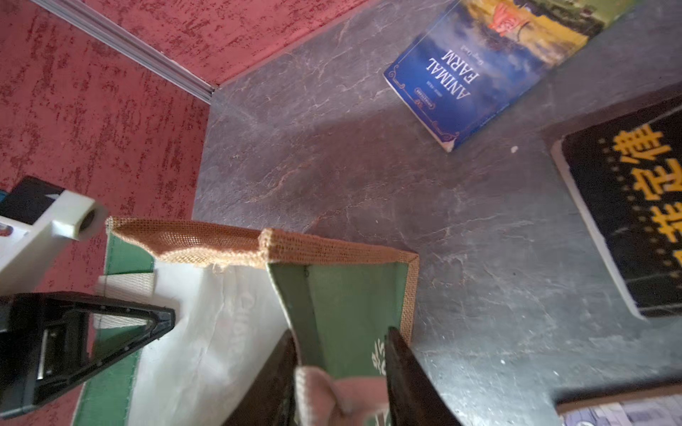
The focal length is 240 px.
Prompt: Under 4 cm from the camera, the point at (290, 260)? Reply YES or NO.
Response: NO

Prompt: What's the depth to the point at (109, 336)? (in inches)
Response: 7.1 in

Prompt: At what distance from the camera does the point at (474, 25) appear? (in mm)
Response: 296 mm

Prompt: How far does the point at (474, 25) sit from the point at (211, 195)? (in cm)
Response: 57.5 cm

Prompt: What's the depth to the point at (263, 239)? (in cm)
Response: 9.3 cm

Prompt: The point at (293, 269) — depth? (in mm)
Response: 99 mm

